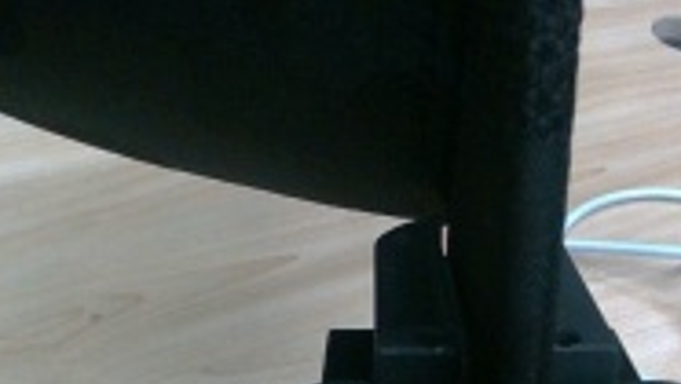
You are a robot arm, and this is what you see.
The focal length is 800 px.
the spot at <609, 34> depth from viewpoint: 533 mm.
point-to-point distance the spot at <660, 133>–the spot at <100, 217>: 308 mm.
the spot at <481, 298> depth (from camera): 79 mm.
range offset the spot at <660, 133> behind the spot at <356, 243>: 67 mm.
